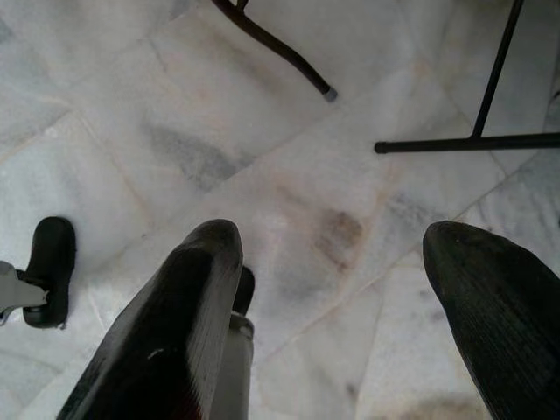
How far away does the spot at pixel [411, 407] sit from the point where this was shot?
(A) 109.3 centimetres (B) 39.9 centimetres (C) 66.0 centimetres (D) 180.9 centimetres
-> C
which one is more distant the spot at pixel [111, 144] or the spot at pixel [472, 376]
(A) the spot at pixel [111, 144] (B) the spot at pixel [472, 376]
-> A
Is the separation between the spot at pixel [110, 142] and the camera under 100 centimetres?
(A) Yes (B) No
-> A
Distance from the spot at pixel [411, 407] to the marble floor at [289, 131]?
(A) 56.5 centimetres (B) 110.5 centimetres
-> A
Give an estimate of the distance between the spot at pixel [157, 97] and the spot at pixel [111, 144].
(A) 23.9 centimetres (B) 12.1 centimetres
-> B
